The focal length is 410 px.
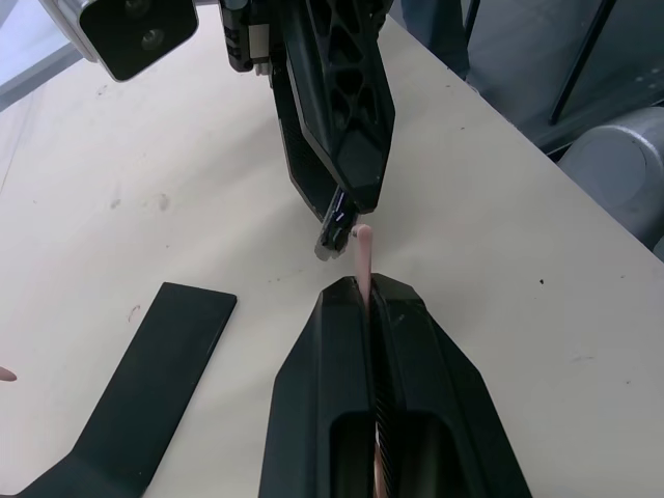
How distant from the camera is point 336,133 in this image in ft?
0.34

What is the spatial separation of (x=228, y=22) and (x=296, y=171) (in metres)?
0.05

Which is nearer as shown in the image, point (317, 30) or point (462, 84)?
point (317, 30)

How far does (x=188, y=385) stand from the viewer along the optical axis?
187 mm

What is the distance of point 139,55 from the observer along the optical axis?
134mm

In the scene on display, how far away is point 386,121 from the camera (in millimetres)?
110

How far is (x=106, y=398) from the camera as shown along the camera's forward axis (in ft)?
0.65

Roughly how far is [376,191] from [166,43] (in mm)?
91

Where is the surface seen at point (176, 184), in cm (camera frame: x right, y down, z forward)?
(-10.5, -4.3, 27.6)

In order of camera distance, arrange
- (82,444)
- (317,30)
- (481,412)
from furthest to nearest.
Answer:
(82,444) > (317,30) > (481,412)

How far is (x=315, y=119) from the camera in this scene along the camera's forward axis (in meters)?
0.10

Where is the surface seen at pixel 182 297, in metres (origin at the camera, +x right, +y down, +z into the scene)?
(-0.079, 0.026, 0.215)

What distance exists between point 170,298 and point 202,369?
4.8 centimetres

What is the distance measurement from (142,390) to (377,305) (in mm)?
163

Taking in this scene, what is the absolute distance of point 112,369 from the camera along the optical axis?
0.682 feet

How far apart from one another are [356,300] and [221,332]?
13.6cm

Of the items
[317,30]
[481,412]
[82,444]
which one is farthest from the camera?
[82,444]

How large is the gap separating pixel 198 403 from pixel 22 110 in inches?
18.39

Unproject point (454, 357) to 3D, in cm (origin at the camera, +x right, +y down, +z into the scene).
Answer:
(2.1, 1.8, 6.9)

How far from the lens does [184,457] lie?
175 millimetres

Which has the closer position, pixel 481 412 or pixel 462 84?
pixel 481 412

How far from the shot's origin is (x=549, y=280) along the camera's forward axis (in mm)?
159

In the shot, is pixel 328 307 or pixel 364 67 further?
pixel 364 67
